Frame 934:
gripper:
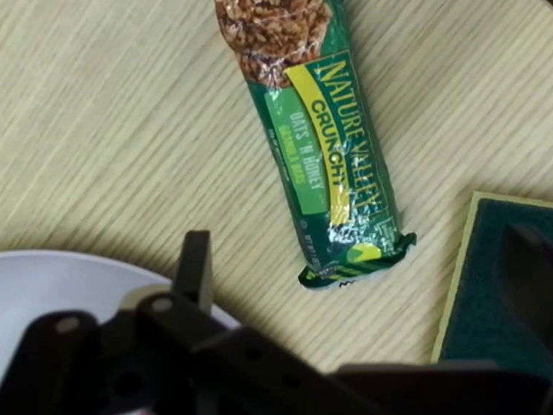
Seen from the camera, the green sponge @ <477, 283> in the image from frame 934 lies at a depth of 0.23 metres.
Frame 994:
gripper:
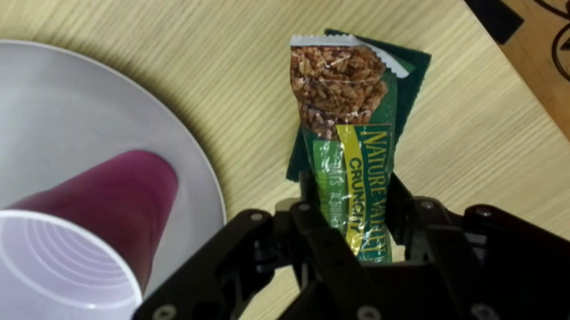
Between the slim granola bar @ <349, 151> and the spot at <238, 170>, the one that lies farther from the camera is the spot at <238, 170>.
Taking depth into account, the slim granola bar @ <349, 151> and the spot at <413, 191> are 0.14 metres apart.
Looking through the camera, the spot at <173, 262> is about 0.29 metres away.
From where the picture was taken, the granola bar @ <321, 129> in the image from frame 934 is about 0.21 metres away.
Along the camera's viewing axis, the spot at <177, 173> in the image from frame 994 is 0.26 metres out.
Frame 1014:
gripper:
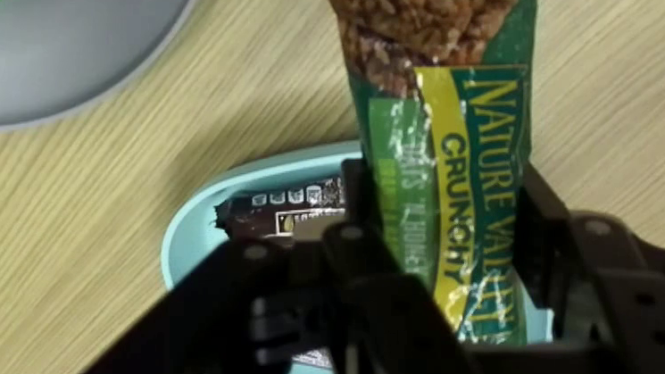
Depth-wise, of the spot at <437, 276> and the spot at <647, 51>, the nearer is the spot at <437, 276>.
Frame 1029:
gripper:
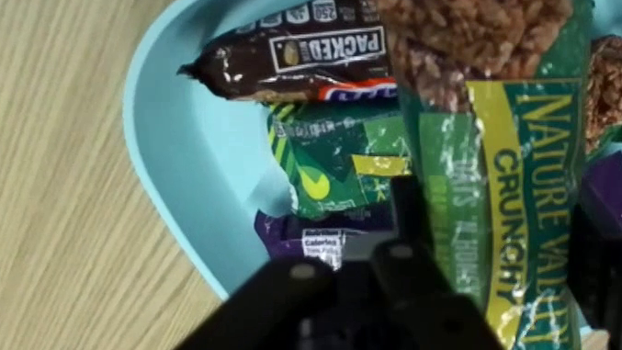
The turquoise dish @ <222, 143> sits 0.26 metres from the camera.
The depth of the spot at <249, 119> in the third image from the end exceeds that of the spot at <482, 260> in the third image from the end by 0.12 metres.
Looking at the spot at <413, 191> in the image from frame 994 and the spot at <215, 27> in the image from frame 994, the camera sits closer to the spot at <215, 27> in the image from frame 994.
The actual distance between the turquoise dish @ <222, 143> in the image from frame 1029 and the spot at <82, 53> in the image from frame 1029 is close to 0.06 metres.
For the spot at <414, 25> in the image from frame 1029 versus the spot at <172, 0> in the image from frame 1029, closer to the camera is the spot at <414, 25> in the image from frame 1029.
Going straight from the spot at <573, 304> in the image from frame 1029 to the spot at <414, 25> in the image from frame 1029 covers 0.07 metres.
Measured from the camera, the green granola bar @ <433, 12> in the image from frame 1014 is 0.14 metres away.
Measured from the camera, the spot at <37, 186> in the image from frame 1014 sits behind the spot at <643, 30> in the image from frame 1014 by 0.06 metres.
